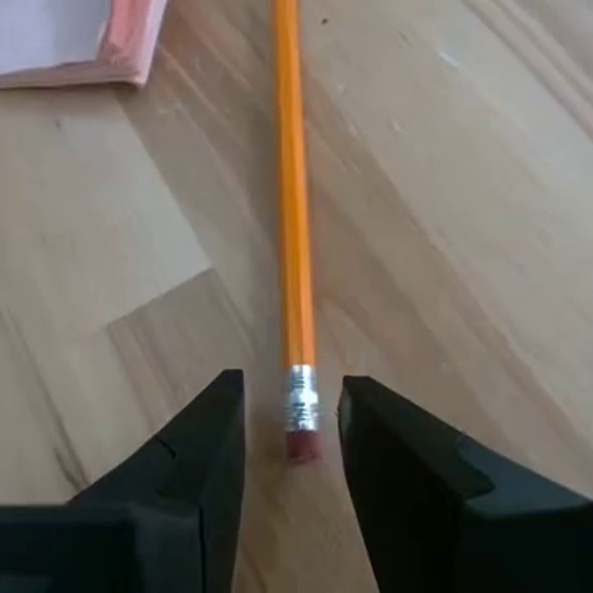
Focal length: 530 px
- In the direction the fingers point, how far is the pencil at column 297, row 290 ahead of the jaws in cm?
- ~2.5 centimetres.
